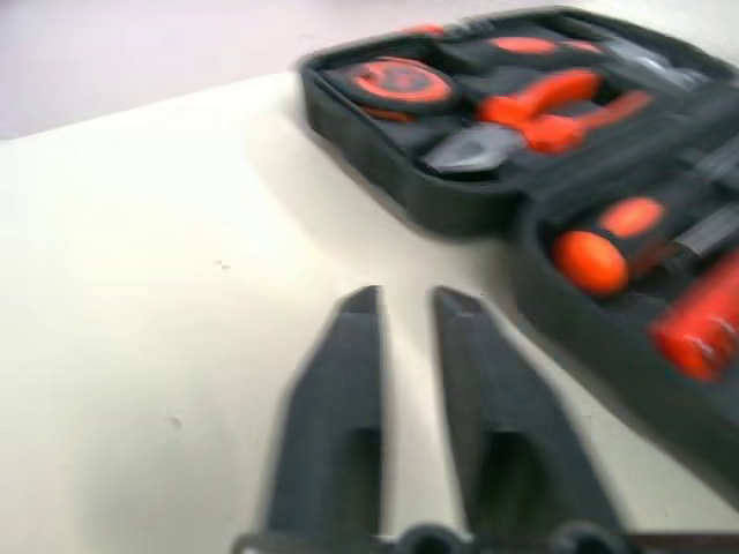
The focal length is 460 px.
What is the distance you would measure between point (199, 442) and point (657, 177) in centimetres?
20.0

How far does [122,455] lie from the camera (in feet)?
0.400

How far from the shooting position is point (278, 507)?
5.6 cm

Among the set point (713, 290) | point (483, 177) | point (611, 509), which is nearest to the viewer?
point (611, 509)

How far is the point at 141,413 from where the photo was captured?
13.0cm

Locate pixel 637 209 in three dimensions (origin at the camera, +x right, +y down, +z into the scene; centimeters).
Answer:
(9.9, -2.6, 16.9)

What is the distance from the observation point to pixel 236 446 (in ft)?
0.407

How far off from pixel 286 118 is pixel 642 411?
0.702ft

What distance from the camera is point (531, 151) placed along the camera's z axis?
0.194 m

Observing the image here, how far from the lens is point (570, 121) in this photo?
207 millimetres

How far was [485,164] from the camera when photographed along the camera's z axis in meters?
0.187

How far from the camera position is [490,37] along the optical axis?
28.0cm

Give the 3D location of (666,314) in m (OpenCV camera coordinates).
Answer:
(0.093, 0.011, 0.143)

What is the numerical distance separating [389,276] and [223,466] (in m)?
0.086

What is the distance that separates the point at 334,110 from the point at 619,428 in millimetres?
167

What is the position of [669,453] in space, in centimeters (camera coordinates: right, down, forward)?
(8.7, 5.1, 13.3)

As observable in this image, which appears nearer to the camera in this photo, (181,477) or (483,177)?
(181,477)

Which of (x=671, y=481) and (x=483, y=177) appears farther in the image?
(x=483, y=177)

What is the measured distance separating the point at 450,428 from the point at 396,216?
0.127m

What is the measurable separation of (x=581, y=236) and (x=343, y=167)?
0.364 feet

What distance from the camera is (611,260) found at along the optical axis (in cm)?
15.3

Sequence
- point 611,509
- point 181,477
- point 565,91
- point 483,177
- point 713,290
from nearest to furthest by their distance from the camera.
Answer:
point 611,509, point 181,477, point 713,290, point 483,177, point 565,91

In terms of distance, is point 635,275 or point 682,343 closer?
point 682,343
